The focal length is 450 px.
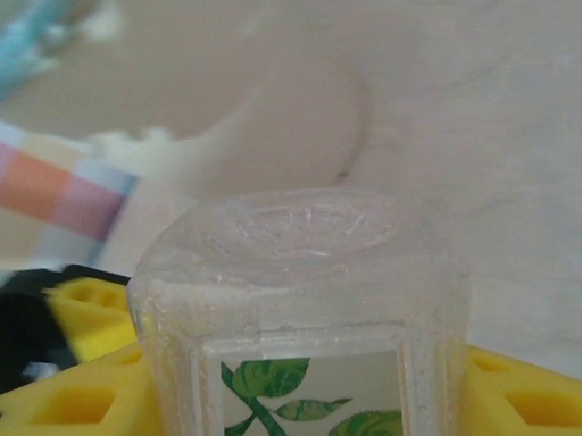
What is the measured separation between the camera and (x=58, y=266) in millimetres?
750

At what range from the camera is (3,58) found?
257 mm

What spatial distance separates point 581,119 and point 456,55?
0.143 metres

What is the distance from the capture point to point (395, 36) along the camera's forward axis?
0.489m

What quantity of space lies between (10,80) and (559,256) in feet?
1.237

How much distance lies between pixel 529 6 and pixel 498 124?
12.5cm

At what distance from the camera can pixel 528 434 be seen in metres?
0.058

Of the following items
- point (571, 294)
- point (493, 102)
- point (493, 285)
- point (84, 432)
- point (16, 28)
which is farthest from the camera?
point (493, 102)

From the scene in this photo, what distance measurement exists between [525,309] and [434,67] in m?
0.252

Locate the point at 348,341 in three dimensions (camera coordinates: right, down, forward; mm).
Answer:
(9, 19, 68)

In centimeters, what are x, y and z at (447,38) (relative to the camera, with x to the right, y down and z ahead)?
(16.0, -18.5, 44.2)

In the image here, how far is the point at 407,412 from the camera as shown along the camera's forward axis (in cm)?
6.9

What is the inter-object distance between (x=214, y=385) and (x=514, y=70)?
1.333 ft

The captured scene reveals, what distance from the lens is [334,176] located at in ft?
1.505

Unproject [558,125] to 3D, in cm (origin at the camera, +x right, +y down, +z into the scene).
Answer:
(21.2, -7.3, 34.0)

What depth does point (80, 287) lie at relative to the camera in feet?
0.675

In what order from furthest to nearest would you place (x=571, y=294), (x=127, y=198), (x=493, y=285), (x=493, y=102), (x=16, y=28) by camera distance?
(x=127, y=198) → (x=493, y=102) → (x=493, y=285) → (x=571, y=294) → (x=16, y=28)

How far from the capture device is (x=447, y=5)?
457 mm

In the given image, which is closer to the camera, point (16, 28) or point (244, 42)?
point (16, 28)

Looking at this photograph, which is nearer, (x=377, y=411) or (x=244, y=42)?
(x=377, y=411)

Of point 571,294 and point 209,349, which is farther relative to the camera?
point 571,294

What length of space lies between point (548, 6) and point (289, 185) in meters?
0.288

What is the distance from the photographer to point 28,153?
2.249ft
